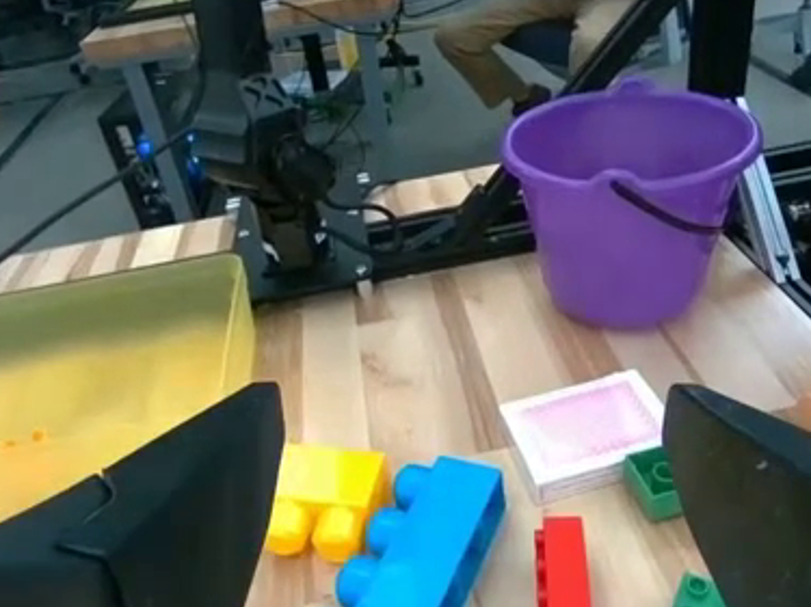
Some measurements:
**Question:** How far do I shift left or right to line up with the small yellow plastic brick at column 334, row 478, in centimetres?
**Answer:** Left 5.8 centimetres

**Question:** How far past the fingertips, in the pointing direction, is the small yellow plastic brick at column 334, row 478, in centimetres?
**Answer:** Around 24.0 centimetres

